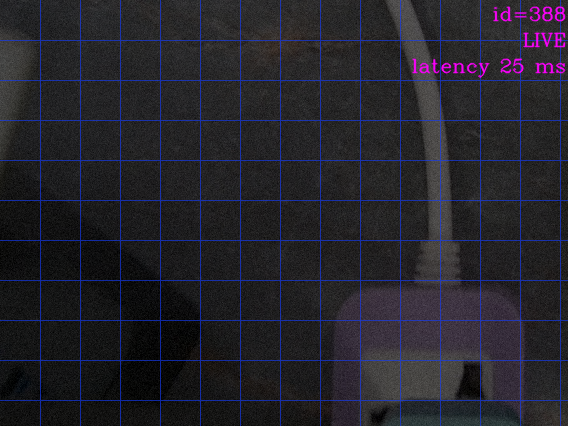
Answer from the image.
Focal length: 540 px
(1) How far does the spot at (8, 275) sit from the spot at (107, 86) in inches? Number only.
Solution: 2.7
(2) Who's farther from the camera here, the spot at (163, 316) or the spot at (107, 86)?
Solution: spot at (107, 86)
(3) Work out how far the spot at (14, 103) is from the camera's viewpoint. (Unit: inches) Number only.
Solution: 3.8
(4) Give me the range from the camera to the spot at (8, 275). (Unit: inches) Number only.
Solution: 7.2
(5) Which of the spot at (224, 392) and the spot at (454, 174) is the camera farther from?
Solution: spot at (224, 392)
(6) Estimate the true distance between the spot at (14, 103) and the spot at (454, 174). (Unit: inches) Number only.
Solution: 4.4
